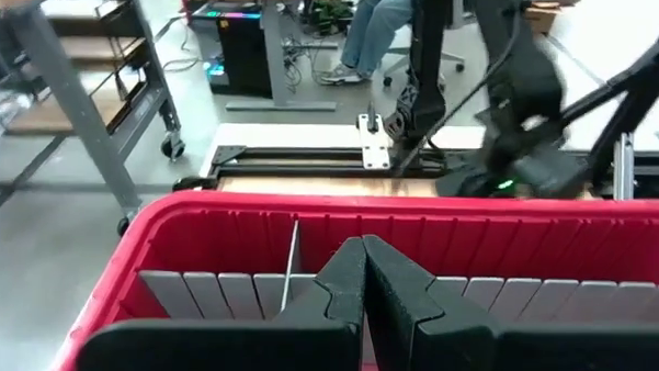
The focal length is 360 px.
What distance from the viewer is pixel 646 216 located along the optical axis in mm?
314

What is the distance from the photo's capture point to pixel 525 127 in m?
0.40

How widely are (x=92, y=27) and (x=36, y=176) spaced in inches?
38.19

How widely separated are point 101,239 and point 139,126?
524mm

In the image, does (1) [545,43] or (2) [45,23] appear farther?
(1) [545,43]

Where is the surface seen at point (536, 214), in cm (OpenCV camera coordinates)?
(18.9, 2.6, 31.9)

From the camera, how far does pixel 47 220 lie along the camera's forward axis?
162.8 centimetres

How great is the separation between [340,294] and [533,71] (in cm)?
41.9

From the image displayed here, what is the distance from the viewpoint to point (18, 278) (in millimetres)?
1407

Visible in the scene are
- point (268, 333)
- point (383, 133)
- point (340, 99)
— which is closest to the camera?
point (268, 333)

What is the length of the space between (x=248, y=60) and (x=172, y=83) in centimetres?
70.7

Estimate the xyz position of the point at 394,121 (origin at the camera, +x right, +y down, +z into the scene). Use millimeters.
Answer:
(119, -118, 653)

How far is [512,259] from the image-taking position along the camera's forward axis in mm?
347

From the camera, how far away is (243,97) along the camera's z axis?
7.863 feet

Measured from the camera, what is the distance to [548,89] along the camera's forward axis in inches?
15.33

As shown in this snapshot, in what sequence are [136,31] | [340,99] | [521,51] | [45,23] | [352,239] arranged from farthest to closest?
[340,99] → [136,31] → [45,23] → [521,51] → [352,239]

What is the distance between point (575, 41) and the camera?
9.695 ft

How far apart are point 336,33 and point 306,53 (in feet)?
1.35

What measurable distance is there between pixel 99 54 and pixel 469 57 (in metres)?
2.45

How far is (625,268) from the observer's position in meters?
0.34

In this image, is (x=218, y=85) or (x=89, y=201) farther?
(x=218, y=85)

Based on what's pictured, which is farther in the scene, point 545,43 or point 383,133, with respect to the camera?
point 545,43

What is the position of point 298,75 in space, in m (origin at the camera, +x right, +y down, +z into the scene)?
(-0.223, -0.798, 2.584)
